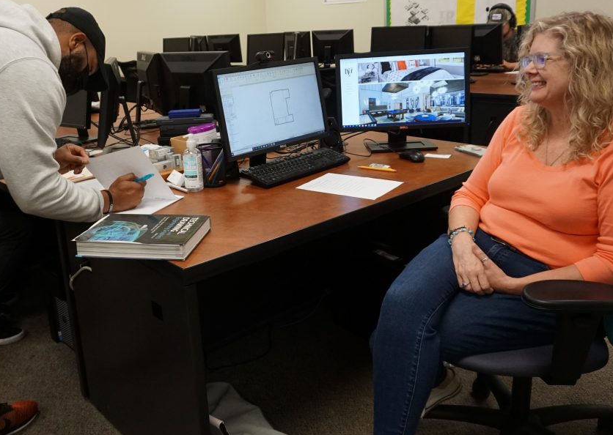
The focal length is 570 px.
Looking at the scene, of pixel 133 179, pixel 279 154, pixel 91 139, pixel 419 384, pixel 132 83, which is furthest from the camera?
pixel 132 83

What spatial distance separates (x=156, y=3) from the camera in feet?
19.9

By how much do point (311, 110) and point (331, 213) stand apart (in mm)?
700

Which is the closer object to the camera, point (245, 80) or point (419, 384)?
point (419, 384)

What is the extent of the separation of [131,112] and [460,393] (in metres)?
2.79

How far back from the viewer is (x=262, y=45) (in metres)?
5.65

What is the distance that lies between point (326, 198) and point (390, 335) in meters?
0.51

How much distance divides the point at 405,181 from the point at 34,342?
5.51ft

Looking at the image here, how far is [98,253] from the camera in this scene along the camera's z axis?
4.44ft

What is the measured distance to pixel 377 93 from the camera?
2.29 m

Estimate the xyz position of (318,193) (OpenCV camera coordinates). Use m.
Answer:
(0.04, -0.08, 1.79)

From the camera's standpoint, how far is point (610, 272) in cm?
132

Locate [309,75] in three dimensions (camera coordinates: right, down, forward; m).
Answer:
(0.01, -0.54, 2.15)

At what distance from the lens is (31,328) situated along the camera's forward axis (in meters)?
2.48

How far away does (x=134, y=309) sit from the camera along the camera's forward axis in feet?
5.01

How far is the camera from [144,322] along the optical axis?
1.51m

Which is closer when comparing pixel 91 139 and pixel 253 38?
pixel 91 139

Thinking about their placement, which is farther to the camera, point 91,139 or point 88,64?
point 91,139

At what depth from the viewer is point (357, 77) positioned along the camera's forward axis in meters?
2.27

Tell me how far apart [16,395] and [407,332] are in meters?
1.48

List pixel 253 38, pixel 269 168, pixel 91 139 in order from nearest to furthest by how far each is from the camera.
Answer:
pixel 269 168
pixel 91 139
pixel 253 38

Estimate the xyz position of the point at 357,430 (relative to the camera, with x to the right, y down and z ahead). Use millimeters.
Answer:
(159, 668, 1803)

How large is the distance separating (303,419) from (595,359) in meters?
0.92
